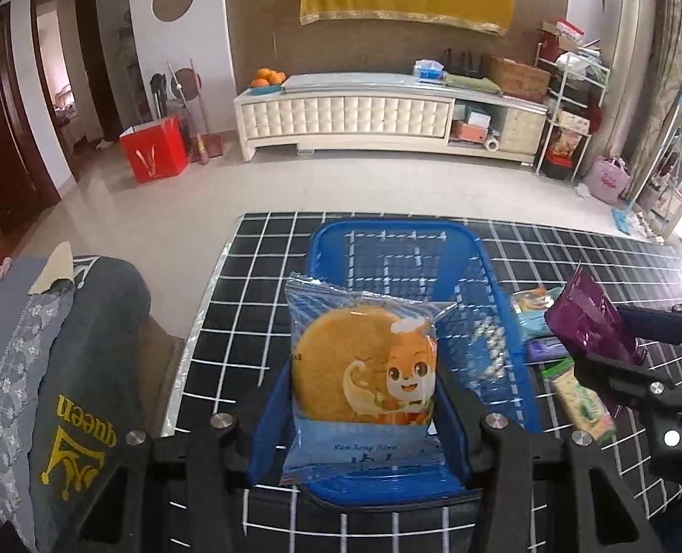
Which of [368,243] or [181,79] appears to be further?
[181,79]

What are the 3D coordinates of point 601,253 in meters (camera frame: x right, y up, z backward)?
(0.519, 0.050, -0.440)

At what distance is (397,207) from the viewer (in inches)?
48.27

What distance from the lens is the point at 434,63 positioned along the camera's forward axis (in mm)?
1196

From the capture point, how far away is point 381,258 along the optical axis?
1.072 feet

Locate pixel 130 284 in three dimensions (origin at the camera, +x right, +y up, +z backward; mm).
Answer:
(-436, -14, -518)

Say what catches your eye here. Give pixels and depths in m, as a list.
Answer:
- cartoon squirrel [360,371]: 0.094 m
- blue perforated plastic basket [496,306]: 0.234 m
- white grid [263,297]: 0.400 m

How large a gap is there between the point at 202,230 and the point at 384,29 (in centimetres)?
140.2

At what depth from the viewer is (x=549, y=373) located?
11.54 inches

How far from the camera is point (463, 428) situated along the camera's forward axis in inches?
2.70

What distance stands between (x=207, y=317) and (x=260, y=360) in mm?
102

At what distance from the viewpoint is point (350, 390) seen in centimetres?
9.3

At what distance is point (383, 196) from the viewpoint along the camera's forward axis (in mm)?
1282

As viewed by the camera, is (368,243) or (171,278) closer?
(368,243)

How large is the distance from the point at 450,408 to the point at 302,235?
42.5 centimetres

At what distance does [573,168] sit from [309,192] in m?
1.543

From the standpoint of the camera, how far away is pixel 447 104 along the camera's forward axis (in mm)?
1272

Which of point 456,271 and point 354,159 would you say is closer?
point 456,271
